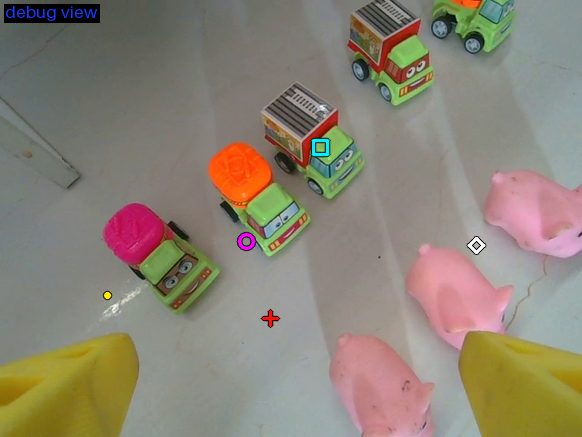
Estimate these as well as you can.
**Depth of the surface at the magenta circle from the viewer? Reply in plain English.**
The surface at the magenta circle sits 18.9 cm from the camera.

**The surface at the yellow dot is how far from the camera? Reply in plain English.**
The z-distance from the camera to the surface at the yellow dot is 18.6 cm.

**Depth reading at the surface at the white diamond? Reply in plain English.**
Measured from the camera, the surface at the white diamond is 17.5 cm away.

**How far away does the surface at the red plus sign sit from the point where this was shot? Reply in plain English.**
The camera's distance to the surface at the red plus sign comes out to 17.2 cm.

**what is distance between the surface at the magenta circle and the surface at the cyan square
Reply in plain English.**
The straight-line distance between the surface at the magenta circle and the surface at the cyan square is 6.2 cm.

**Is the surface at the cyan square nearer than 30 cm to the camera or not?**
Yes.

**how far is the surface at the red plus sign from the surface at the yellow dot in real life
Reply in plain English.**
The direct distance between the surface at the yellow dot and the surface at the red plus sign works out to 8.7 cm.

